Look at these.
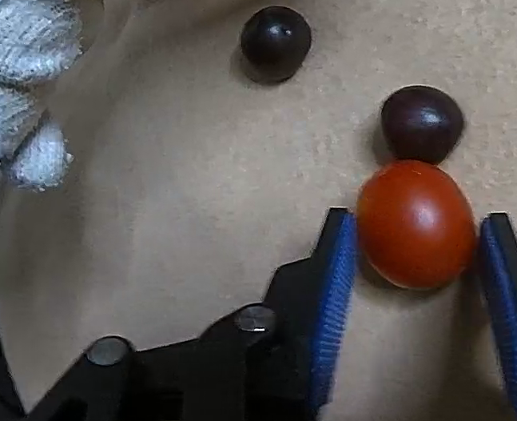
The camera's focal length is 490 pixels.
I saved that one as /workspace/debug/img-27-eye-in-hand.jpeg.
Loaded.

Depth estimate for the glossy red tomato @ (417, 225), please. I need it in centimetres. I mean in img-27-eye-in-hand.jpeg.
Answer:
11.1 cm.
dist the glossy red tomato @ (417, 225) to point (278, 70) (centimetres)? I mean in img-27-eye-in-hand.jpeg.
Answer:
7.8 cm.
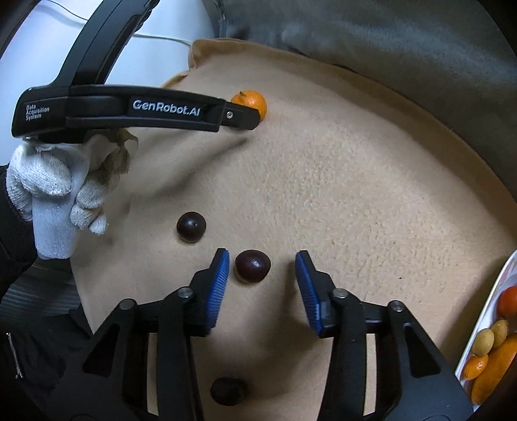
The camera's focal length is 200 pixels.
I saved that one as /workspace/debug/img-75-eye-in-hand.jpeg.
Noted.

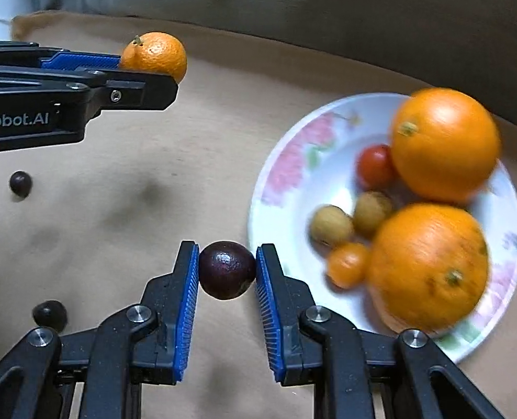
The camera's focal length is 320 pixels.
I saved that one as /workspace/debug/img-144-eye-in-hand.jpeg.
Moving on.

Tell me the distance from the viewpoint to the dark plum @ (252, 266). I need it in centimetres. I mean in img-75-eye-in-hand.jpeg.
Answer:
12.4 cm.
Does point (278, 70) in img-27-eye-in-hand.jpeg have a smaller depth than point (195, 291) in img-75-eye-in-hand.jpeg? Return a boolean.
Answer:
False
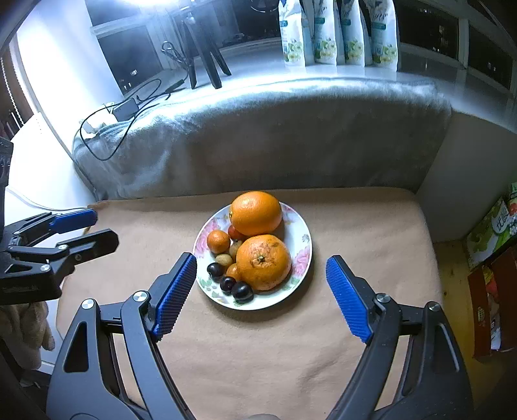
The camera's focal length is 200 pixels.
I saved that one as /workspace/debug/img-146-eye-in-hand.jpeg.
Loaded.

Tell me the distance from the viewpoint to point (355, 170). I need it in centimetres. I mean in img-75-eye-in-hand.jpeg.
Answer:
14.1 cm.
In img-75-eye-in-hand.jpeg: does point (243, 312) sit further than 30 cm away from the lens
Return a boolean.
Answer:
False
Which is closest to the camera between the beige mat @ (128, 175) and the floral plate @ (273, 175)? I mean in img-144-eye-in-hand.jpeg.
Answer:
The floral plate.
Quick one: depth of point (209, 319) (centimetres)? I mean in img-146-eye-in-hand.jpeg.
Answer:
24.8 cm.
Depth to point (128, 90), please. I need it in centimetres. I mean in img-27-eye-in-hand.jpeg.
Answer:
21.2 cm.
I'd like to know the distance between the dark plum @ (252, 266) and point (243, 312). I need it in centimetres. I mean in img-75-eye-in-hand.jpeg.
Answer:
3.9 cm.
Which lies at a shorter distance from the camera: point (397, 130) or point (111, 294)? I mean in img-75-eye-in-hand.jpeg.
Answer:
Point (397, 130).
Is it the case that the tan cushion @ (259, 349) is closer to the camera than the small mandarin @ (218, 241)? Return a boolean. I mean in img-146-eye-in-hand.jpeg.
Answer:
True
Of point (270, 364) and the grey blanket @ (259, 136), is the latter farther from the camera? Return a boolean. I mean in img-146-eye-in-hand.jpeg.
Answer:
True
